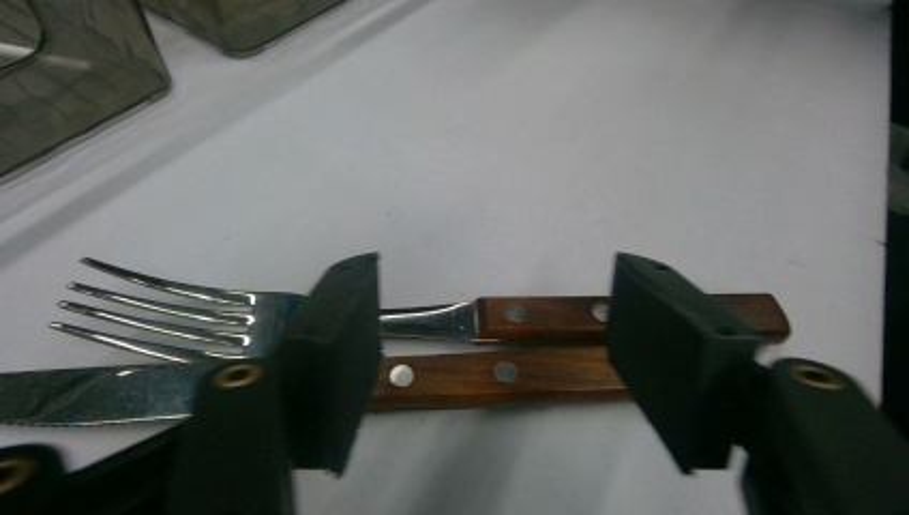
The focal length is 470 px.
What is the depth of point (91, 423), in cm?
11.0
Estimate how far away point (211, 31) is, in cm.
19.9
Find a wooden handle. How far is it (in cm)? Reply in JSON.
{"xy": [567, 374], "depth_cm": 12.5}
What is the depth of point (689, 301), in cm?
7.7
